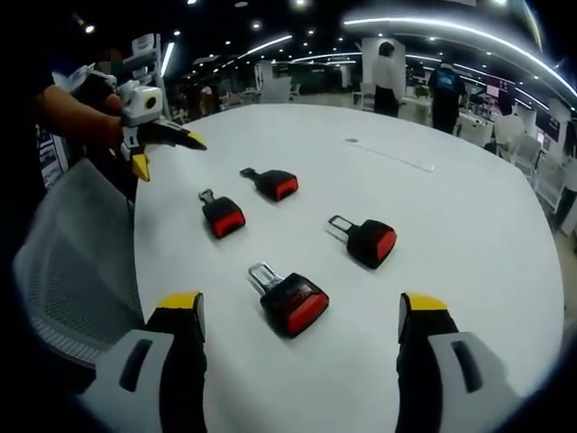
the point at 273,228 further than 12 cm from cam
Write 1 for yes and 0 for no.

1

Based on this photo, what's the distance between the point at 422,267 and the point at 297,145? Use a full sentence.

The point at 422,267 and the point at 297,145 are 49.3 cm apart.

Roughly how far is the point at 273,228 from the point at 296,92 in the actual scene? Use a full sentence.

The straight-line distance between the point at 273,228 and the point at 296,92 is 556.4 cm.

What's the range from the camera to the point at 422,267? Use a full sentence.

The estimated depth of the point at 422,267 from the camera is 19.6 cm.

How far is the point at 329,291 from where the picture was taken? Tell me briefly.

The camera depth at the point at 329,291 is 19.2 cm.

